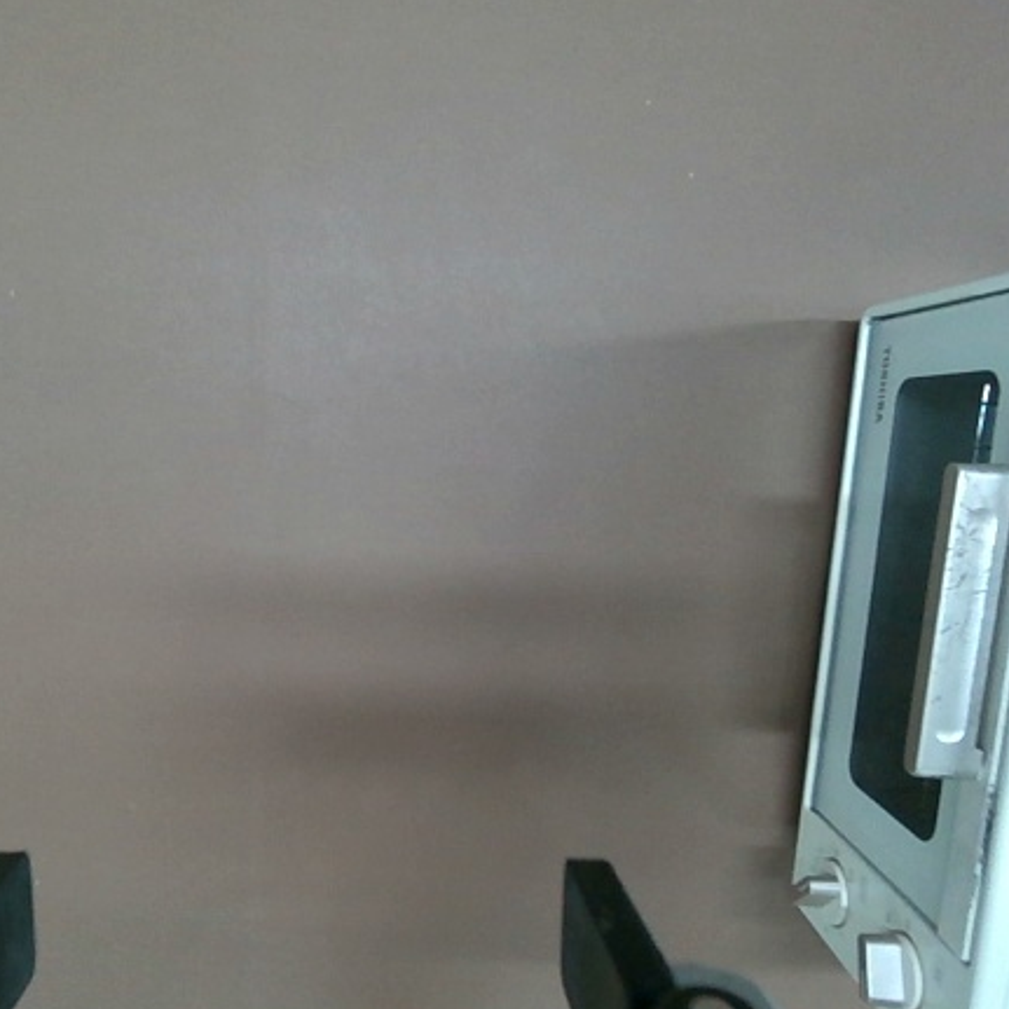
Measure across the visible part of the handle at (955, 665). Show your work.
Real size ≈ 13.4 cm
Opposite edges: (938, 777), (987, 464)
Size in pixels = √((987 - 938)² + (777 - 464)²) = 317 px
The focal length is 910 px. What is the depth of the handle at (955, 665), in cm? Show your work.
Distance = focal length × real size / size in pixels = 910 × 13.4 / 317 = 38.5 cm
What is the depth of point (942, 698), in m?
0.38
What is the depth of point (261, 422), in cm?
56.0
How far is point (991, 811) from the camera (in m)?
0.38
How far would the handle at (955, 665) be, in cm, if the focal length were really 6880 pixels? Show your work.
Distance = focal length × real size / size in pixels = 6880 × 13.4 / 317 = 290.8 cm
